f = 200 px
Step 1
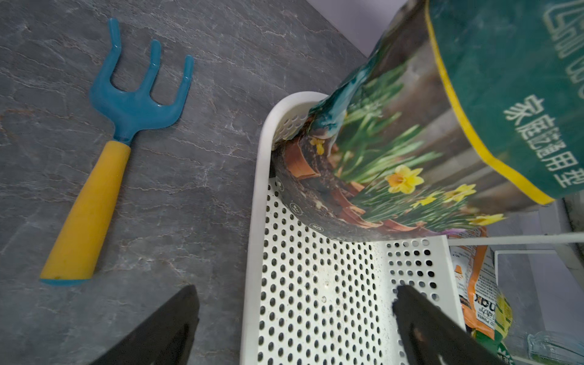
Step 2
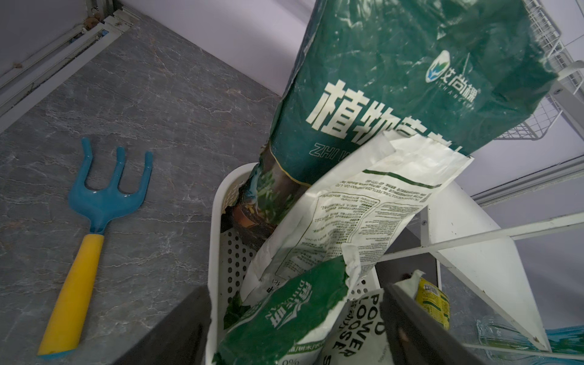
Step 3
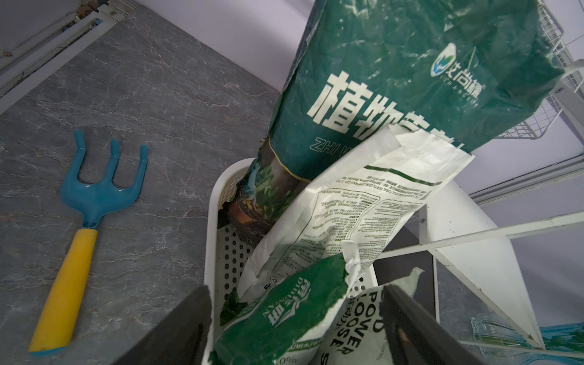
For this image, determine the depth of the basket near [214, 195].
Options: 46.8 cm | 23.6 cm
23.6 cm
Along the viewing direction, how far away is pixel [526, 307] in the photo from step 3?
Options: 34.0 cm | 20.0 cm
34.0 cm
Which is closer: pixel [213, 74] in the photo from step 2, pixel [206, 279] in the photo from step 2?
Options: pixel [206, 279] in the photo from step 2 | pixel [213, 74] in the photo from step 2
pixel [206, 279] in the photo from step 2
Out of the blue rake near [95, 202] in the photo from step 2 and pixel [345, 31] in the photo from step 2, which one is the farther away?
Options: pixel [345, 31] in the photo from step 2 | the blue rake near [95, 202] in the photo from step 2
the blue rake near [95, 202] in the photo from step 2
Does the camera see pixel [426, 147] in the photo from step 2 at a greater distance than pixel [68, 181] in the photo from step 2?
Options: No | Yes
No
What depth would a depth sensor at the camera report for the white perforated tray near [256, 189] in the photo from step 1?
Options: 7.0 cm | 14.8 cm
14.8 cm
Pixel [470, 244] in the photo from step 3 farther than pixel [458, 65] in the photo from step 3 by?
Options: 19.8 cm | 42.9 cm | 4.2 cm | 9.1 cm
19.8 cm
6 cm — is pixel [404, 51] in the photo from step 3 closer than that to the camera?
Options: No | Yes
No
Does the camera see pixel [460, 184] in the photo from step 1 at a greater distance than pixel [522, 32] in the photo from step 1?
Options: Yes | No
Yes
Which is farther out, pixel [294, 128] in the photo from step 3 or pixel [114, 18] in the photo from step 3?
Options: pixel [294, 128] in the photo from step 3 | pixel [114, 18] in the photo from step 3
pixel [114, 18] in the photo from step 3
